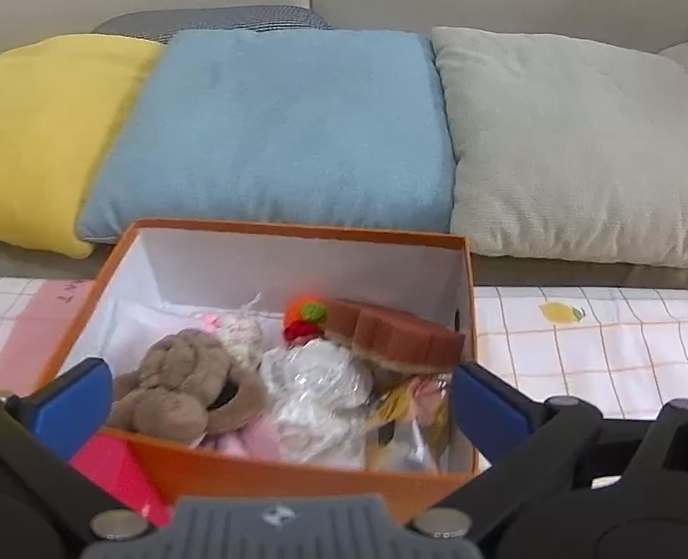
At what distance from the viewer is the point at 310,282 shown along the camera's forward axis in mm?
484

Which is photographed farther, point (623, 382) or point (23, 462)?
point (623, 382)

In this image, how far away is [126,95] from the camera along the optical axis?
0.68 meters

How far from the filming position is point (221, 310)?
20.57 inches

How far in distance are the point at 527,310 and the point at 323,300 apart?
0.659 feet

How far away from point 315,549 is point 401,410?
33.1cm

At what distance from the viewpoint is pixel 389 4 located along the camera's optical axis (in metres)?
1.01

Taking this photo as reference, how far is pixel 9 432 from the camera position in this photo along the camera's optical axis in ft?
0.24

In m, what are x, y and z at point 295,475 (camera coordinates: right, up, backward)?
(-0.026, -0.113, -0.302)

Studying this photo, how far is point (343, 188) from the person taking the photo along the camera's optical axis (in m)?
0.54

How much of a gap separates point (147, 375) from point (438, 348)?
207 mm

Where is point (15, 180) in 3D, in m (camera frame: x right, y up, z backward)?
(-0.387, 0.114, -0.563)

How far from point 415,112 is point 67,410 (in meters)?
0.57

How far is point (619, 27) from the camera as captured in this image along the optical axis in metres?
1.00

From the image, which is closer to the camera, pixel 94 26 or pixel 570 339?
pixel 570 339

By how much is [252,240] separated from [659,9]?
3.600 feet

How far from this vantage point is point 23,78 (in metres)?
0.69

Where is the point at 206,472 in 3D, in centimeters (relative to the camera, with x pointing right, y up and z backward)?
(-8.1, -11.9, -31.4)

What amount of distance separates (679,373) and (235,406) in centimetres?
40.9

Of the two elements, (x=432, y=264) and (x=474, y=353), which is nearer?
(x=474, y=353)

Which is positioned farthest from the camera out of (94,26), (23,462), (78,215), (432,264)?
(94,26)

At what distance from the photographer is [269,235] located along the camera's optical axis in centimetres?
45.5

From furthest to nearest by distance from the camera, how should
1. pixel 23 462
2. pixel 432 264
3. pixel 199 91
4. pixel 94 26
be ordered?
pixel 94 26
pixel 199 91
pixel 432 264
pixel 23 462
